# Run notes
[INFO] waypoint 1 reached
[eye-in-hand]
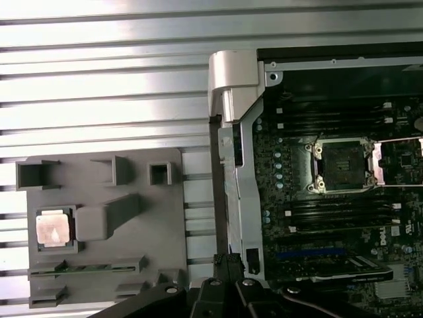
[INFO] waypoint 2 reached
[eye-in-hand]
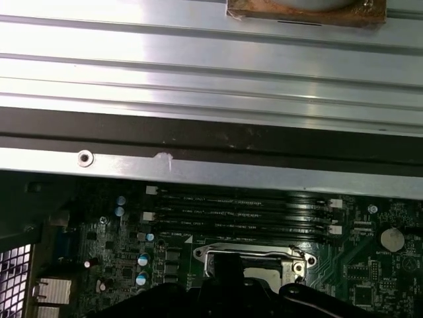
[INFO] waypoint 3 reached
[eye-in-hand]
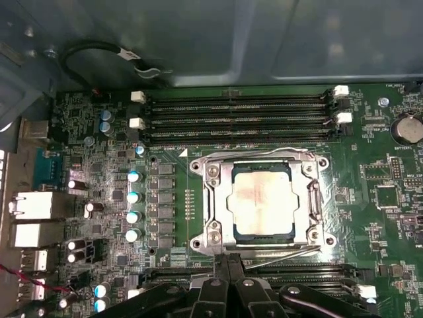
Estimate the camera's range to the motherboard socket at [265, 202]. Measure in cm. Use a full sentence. Looking through the camera, the motherboard socket at [265, 202] is about 18cm away.
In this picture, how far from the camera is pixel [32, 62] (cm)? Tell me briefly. The camera sees pixel [32, 62] at a depth of 15cm.
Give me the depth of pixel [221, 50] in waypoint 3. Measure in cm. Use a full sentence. The distance from the camera to pixel [221, 50] in waypoint 3 is 17cm.
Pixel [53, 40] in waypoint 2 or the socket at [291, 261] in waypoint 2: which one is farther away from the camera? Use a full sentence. Depth comparison of pixel [53, 40] in waypoint 2 and the socket at [291, 261] in waypoint 2: the farther is pixel [53, 40] in waypoint 2.
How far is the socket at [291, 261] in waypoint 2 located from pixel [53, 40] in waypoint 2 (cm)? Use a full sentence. The socket at [291, 261] in waypoint 2 and pixel [53, 40] in waypoint 2 are 30cm apart.
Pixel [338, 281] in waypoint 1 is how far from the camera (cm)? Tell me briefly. Pixel [338, 281] in waypoint 1 appears at a camera distance of 29cm.
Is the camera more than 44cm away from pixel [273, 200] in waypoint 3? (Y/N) N
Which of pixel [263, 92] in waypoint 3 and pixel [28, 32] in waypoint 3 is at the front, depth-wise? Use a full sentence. Of the two, pixel [263, 92] in waypoint 3 and pixel [28, 32] in waypoint 3, the one nearest the camera is pixel [28, 32] in waypoint 3.
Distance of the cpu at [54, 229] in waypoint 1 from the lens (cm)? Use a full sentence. The photo places the cpu at [54, 229] in waypoint 1 at a depth of 35cm.
